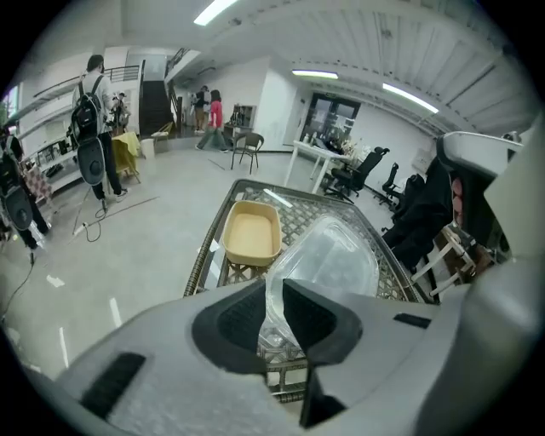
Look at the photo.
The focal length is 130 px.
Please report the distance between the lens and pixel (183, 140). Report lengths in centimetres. Approximately 269.6 cm
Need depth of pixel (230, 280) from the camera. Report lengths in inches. Approximately 8.7 in
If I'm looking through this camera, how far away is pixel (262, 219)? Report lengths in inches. Approximately 13.6 in
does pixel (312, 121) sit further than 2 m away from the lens Yes
